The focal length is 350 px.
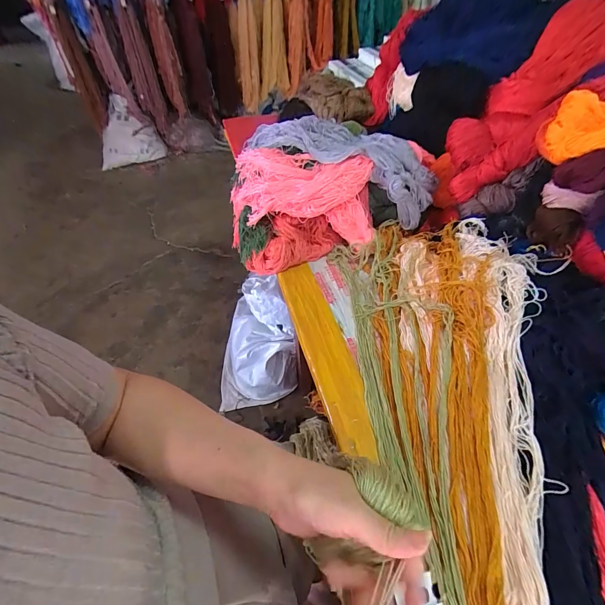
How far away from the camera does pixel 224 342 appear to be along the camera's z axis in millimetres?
1278

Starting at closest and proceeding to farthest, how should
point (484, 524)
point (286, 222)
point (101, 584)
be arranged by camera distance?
point (101, 584)
point (484, 524)
point (286, 222)

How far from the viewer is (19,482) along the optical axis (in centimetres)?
18.9

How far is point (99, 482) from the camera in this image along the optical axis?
0.238 metres

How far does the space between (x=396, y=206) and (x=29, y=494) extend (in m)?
0.633

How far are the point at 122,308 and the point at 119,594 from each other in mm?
1316

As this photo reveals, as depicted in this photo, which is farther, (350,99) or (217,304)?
(217,304)

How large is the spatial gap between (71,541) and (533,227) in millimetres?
651

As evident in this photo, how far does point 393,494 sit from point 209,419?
180 millimetres

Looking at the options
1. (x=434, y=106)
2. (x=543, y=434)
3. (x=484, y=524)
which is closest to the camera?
(x=484, y=524)

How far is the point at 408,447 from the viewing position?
41.1cm

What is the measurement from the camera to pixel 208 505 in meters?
0.409

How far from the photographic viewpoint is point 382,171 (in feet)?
2.095

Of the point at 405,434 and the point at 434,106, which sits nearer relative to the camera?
the point at 405,434

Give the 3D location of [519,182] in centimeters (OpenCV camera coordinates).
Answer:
(36.0, -19.8, 57.8)

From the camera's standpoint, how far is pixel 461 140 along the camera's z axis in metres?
0.623

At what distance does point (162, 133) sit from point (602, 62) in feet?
7.940

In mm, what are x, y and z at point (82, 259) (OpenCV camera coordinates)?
(-1093, -213, 1734)

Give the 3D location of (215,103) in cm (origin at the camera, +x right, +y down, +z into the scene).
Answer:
(-55.0, -125.6, 220.4)

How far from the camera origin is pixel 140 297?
56.17 inches

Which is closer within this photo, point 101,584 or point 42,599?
point 42,599

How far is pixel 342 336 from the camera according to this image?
54.7 cm

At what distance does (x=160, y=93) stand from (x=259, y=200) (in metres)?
2.051
